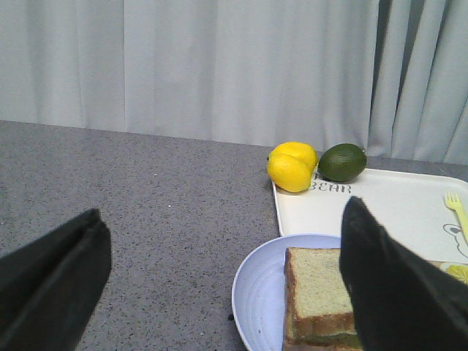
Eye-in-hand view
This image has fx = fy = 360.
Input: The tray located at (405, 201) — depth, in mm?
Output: 620 mm.
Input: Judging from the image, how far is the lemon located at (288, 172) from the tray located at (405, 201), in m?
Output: 0.218 m.
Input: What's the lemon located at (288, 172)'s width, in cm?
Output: 5.2 cm.
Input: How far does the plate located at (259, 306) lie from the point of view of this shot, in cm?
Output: 36.8 cm.
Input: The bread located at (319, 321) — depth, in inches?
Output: 12.4 in.
